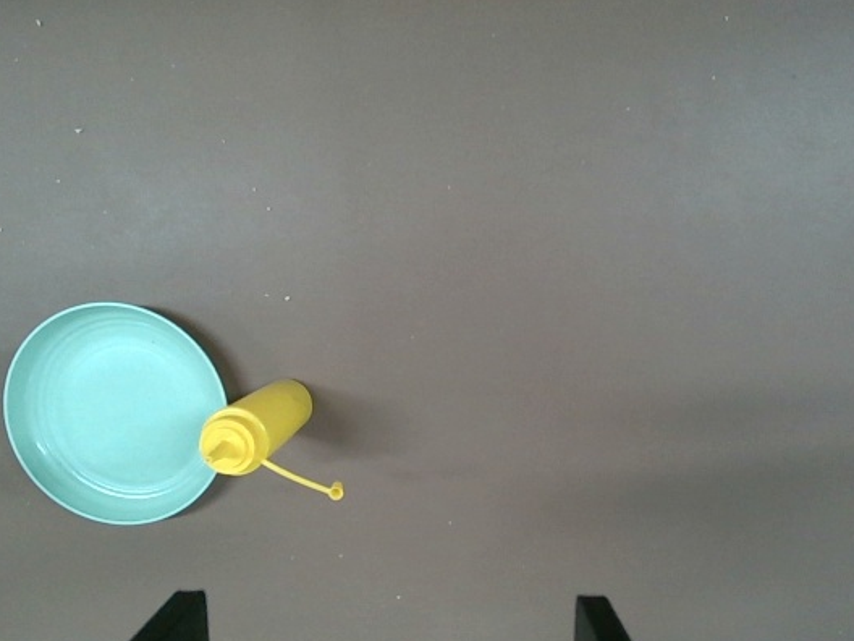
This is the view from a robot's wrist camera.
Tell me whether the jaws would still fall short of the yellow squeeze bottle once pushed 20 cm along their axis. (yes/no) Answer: Yes.
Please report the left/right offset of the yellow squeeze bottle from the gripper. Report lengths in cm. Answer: 10.9 cm left.
